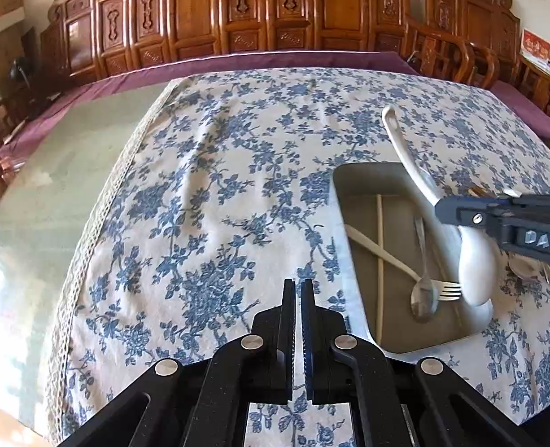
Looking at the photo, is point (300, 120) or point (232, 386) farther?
point (300, 120)

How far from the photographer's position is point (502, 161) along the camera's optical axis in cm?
38.8

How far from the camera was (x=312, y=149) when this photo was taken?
15.96 inches

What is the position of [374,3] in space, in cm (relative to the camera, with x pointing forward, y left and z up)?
(94.8, -45.3, 106.2)

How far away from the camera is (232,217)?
32.8 cm

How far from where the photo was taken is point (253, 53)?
1097 mm

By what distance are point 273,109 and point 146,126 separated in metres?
0.254

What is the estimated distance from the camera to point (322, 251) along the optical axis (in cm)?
29.1

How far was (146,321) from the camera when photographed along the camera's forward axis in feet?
0.806

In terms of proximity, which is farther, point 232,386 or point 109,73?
point 109,73

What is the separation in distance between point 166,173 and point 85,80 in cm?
141.9

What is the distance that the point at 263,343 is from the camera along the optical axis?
0.081 meters

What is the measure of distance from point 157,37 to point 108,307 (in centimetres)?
136.8

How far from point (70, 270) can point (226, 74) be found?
577 millimetres

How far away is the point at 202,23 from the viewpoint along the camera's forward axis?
1.040 meters

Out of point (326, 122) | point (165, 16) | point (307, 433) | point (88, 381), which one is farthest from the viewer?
point (165, 16)

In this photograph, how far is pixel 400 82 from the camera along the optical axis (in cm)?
59.5

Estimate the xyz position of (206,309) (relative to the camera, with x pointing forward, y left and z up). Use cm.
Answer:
(25.5, 6.8, -8.4)

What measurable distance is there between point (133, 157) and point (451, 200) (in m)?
0.460

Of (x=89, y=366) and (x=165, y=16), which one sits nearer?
(x=89, y=366)

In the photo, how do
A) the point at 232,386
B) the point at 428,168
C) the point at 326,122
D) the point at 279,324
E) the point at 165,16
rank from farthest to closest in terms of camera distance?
the point at 165,16, the point at 326,122, the point at 428,168, the point at 279,324, the point at 232,386

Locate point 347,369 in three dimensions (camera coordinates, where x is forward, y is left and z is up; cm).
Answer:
(7.2, -2.1, -4.4)

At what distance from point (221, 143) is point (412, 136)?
12.93 inches
